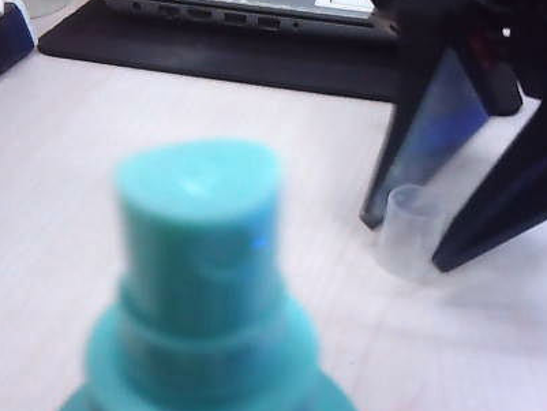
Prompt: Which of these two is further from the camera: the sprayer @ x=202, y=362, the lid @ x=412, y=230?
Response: The lid is the farther one.

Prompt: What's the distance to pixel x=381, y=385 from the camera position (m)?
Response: Approximately 0.177 metres.

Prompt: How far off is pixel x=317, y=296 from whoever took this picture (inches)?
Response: Roughly 8.1 inches from the viewpoint.

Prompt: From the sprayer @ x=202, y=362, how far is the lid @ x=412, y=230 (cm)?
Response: Estimated: 14.8 centimetres.

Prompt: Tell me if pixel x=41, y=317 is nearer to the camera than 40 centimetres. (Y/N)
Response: Y.

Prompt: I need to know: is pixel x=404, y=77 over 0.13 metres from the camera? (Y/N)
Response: Y.

